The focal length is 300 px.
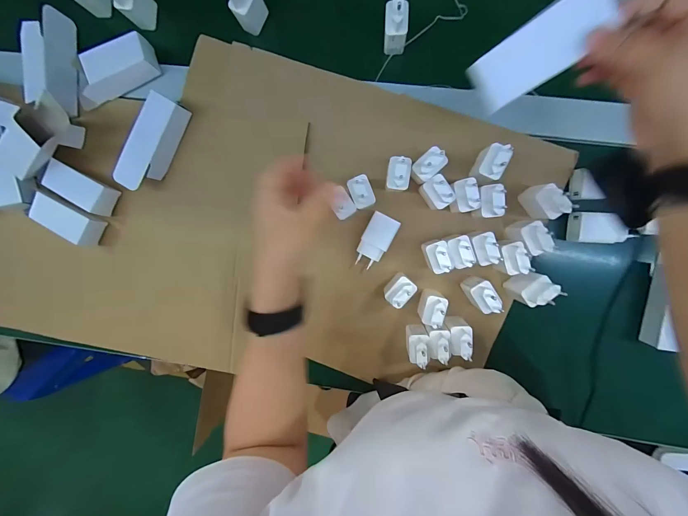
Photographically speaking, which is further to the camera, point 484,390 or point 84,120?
point 84,120

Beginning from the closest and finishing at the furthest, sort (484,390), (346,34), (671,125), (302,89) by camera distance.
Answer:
1. (671,125)
2. (484,390)
3. (302,89)
4. (346,34)

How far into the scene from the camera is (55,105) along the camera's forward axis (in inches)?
15.25

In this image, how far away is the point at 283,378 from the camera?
1.049 ft

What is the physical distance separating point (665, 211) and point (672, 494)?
0.636ft

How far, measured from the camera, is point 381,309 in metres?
0.450

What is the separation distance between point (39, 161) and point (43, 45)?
15.5cm

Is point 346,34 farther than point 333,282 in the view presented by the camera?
Yes

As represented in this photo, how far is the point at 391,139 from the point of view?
464 mm

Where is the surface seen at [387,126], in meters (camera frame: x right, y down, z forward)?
(0.067, -0.204, 0.458)

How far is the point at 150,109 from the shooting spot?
15.75 inches

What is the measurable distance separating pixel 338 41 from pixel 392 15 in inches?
17.72

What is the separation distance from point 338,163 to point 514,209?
0.273m

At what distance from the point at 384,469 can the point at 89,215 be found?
0.501 m

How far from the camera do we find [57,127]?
0.398 m

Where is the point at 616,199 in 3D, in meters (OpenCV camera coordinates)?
(0.242, -0.052, 0.262)

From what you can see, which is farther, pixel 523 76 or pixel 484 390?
pixel 484 390

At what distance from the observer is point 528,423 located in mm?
212

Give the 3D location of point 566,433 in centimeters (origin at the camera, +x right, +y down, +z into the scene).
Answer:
(15.1, 11.9, 20.1)

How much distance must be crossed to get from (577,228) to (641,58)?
23.3 cm

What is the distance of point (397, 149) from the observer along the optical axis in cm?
46.8

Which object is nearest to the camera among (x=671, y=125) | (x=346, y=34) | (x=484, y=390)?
(x=671, y=125)

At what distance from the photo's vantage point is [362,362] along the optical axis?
0.451m
